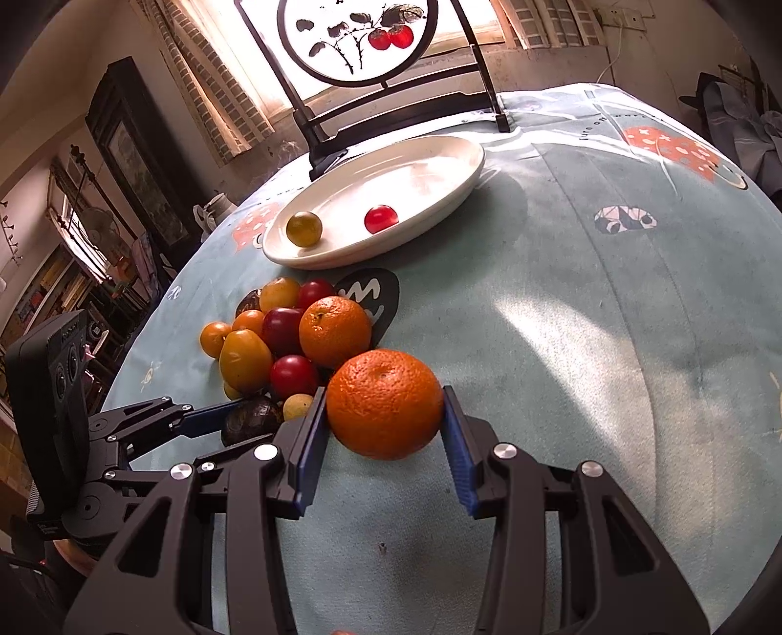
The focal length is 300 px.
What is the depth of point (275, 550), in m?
0.046
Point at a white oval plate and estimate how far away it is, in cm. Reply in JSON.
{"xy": [424, 177], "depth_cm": 31.3}
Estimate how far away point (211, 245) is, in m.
0.477
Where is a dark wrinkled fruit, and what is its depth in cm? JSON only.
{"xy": [256, 417], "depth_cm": 16.0}
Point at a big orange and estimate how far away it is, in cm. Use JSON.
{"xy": [384, 397], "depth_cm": 9.7}
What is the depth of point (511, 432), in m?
0.117
